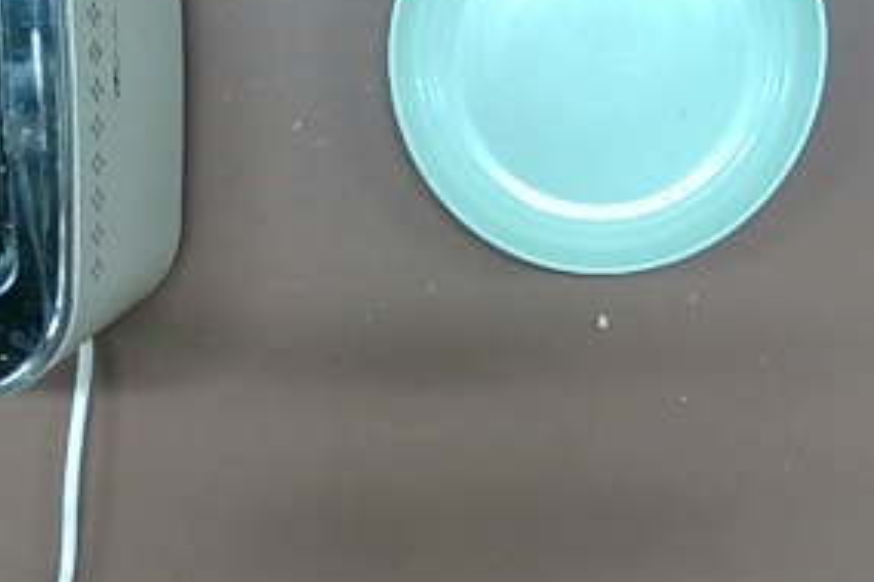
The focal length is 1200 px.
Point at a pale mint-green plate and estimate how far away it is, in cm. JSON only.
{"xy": [607, 63], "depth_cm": 56.0}
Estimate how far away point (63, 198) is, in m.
0.412
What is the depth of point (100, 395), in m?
0.613
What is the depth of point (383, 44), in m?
0.567
